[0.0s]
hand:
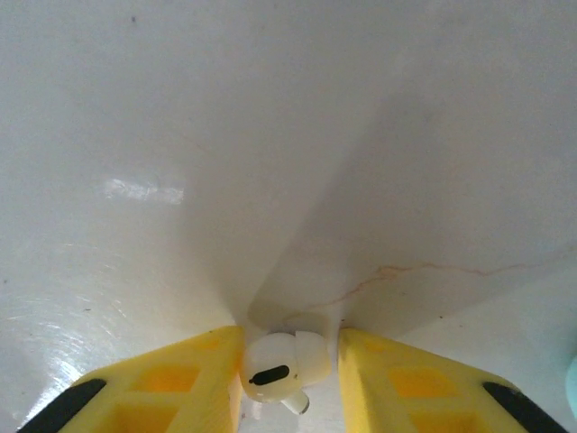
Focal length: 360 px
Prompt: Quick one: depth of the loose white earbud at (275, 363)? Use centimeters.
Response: 8.3 centimetres.

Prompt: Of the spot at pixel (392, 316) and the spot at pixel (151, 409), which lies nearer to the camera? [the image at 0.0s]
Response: The spot at pixel (151, 409).

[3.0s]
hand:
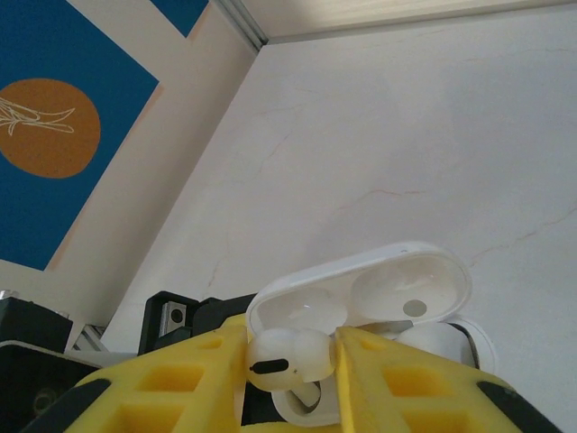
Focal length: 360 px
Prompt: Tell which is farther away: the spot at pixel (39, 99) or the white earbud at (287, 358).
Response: The spot at pixel (39, 99).

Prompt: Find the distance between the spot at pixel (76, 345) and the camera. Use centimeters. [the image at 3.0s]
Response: 69.4 centimetres.

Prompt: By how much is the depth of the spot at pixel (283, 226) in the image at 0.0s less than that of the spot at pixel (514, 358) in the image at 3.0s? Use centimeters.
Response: 25.4 centimetres.

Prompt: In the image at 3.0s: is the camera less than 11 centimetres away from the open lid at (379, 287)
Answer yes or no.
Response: Yes.

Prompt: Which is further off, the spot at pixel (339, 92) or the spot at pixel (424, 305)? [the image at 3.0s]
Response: The spot at pixel (339, 92).

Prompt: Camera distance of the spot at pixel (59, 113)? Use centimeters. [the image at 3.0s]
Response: 58.4 centimetres.

